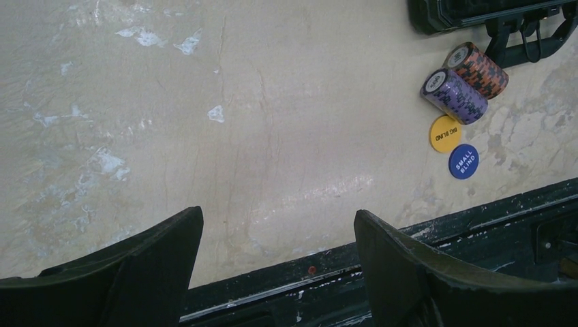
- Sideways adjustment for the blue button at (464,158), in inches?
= 9.4 right
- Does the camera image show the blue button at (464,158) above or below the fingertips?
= above
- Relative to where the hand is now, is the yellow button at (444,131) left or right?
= right
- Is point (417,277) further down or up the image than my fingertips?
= down
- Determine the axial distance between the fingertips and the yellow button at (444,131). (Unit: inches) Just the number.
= 8.0
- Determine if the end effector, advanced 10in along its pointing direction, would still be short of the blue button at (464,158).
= no
